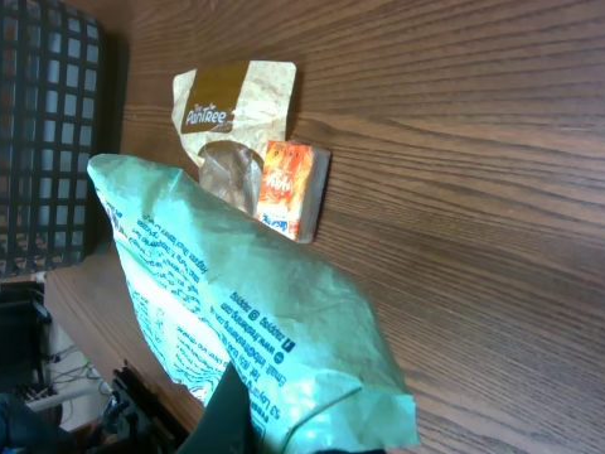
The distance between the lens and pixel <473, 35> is 24.7 cm.
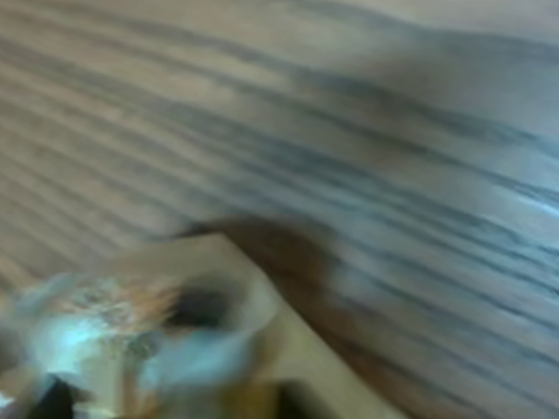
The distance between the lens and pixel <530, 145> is 12.6 cm.
